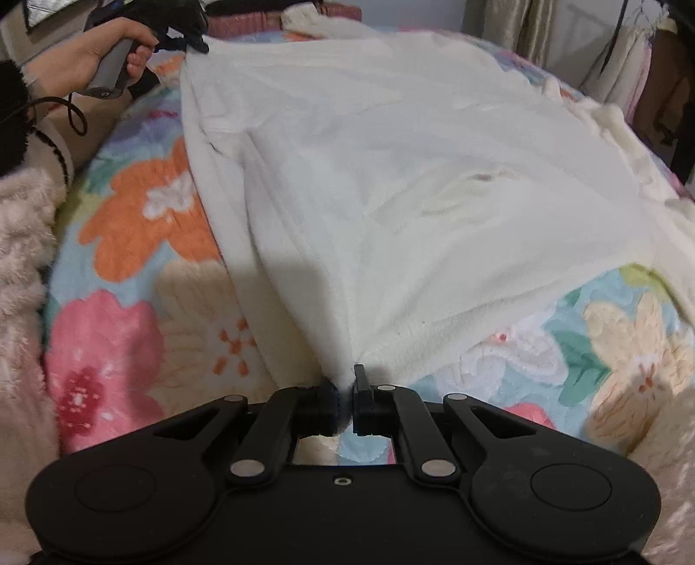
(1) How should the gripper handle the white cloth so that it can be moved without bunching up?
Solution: It should pinch the cloth at an edge or corner and move it slowly while keeping the fabric gently taut.
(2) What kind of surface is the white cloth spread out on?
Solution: It is spread on a bed-like surface covered with a colorful flower-patterned quilt.
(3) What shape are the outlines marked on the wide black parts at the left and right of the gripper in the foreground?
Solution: They are round, looking like circles or ovals from this angle.
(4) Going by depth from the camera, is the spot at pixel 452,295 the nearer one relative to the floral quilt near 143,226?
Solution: yes
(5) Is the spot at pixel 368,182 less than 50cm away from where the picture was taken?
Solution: yes
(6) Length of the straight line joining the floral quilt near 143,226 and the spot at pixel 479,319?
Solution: 24.0cm
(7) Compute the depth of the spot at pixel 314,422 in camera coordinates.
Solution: 9.3cm
